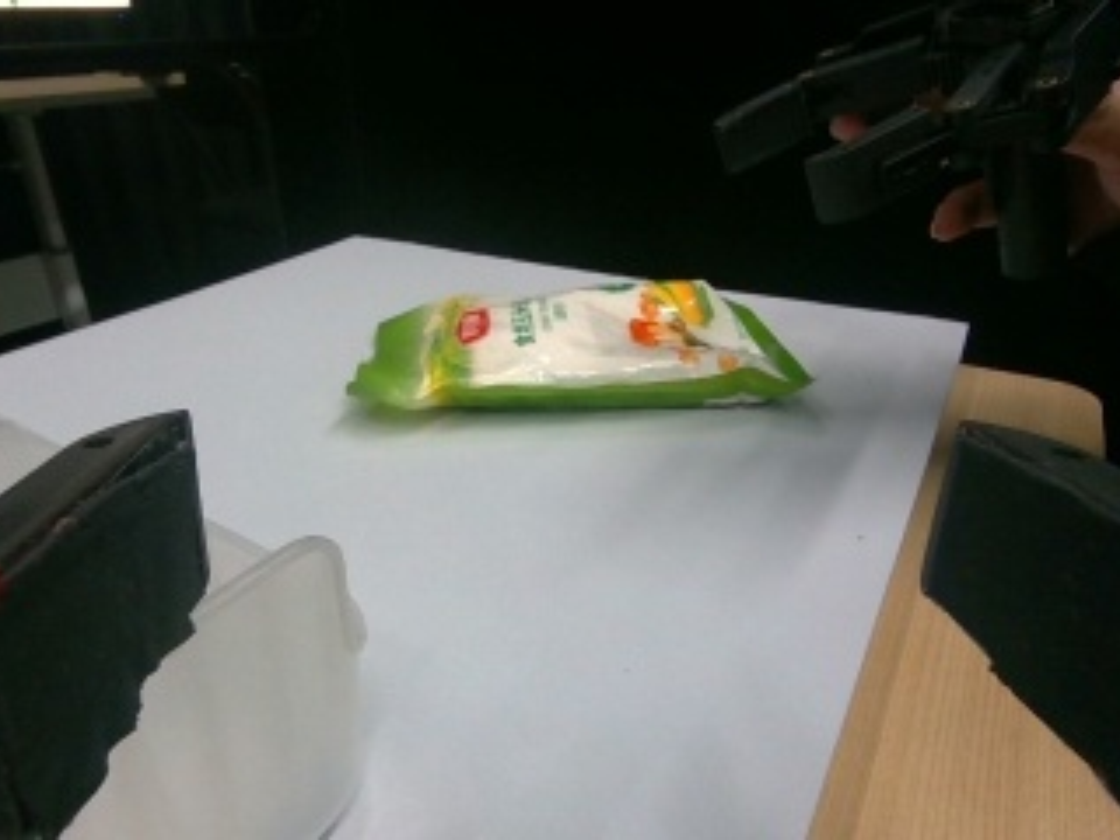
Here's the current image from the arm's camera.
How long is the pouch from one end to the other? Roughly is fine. Approx. 21cm.
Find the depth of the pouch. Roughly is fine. Approx. 39cm.
